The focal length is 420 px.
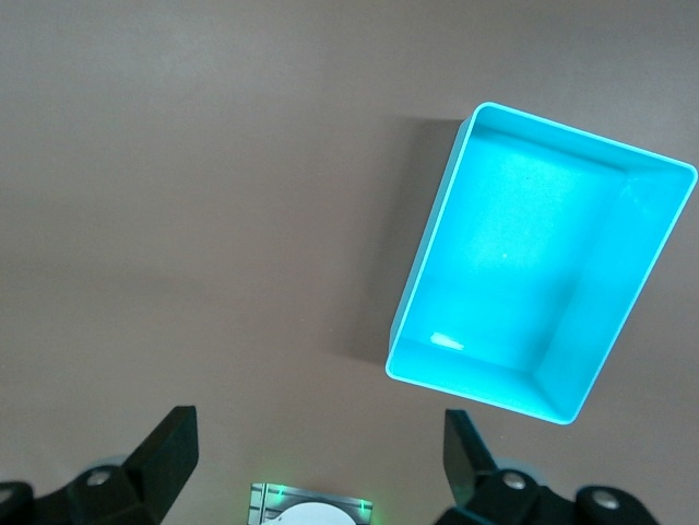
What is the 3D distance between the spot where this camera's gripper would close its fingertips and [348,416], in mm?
496

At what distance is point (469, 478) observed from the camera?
116 millimetres

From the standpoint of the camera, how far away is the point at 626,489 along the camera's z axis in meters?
0.65

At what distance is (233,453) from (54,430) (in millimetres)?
285

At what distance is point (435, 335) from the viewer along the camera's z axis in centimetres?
59.0

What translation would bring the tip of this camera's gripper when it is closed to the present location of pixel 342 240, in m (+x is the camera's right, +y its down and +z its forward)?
(-0.002, -0.092, 0.397)

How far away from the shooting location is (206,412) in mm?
639

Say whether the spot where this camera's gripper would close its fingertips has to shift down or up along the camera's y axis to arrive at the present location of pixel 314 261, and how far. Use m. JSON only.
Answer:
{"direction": "up", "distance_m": 0.063}

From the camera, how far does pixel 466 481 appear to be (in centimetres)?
11.8

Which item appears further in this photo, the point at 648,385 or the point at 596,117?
the point at 648,385

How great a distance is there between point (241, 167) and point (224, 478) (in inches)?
19.20

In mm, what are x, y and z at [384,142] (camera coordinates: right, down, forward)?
(41, -151, 526)

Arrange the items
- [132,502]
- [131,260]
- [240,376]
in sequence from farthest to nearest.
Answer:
[240,376]
[131,260]
[132,502]

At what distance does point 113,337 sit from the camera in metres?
0.61

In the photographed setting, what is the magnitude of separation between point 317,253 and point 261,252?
0.07m

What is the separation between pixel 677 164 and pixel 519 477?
444 mm

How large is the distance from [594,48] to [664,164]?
0.17 m

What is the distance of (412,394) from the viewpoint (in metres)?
0.62

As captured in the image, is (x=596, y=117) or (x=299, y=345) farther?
(x=299, y=345)

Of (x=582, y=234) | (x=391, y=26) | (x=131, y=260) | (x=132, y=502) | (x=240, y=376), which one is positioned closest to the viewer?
(x=132, y=502)

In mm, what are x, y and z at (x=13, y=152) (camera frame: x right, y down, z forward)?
(-440, -145, 545)

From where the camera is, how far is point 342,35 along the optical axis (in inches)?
19.49

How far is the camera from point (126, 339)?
611mm

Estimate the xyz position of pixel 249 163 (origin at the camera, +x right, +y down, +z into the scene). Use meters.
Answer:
(-0.131, -0.128, 0.538)

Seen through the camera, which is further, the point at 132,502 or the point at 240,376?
the point at 240,376

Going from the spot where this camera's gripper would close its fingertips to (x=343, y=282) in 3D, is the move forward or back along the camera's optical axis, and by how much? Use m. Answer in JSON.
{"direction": "forward", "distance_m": 0.412}

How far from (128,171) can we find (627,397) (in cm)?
75.9
